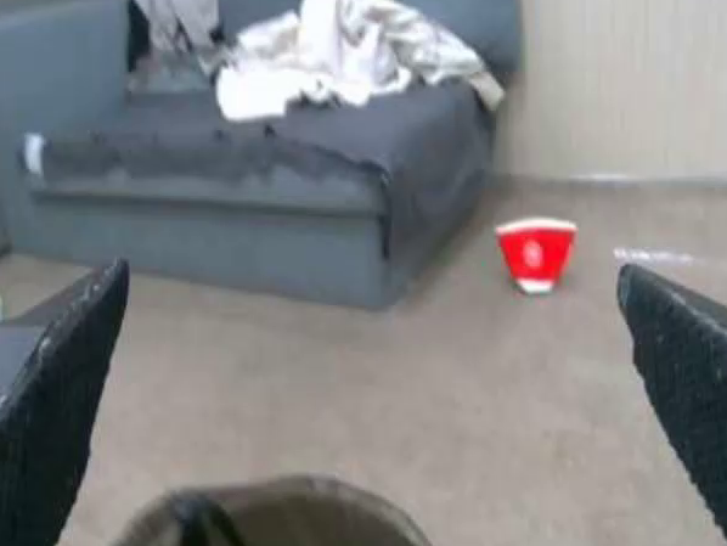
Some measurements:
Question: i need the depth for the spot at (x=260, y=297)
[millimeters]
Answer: 1386mm

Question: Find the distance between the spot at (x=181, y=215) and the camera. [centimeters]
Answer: 144.1cm

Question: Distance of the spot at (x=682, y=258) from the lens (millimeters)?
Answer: 1285mm

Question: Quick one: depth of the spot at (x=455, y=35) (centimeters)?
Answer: 157.5cm

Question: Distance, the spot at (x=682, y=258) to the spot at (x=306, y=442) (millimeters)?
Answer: 843mm

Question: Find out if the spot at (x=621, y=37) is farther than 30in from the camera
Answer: yes

